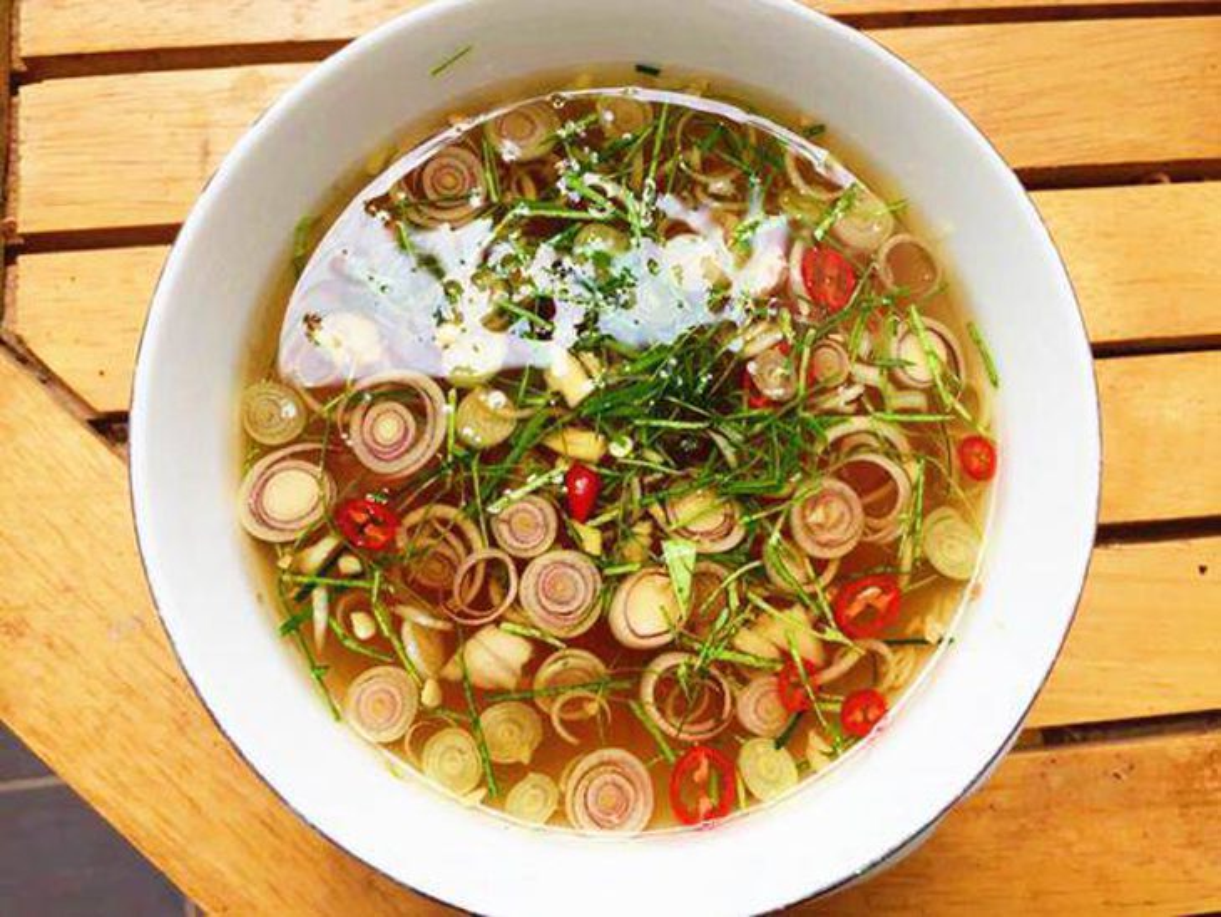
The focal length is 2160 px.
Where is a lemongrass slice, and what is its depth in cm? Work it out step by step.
Pixel: (397, 422)
Edge pixels: (378, 474), (413, 372)
Apparent span = sqrt((413 - 378)**2 + (474 - 372)**2) = 108 px
Actual span ~ 1.8 cm
Depth = focal length * actual span / apparent span = 2160 * 1.8 / 108 = 36.0 cm
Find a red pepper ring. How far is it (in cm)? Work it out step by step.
Pixel: (701, 780)
Edge pixels: (696, 824), (708, 745)
Apparent span = sqrt((708 - 696)**2 + (824 - 745)**2) = 80 px
Actual span ~ 1.4 cm
Depth = focal length * actual span / apparent span = 2160 * 1.4 / 80 = 37.8 cm
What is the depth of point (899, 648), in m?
0.375
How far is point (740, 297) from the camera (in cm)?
37.3
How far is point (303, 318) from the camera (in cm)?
37.3
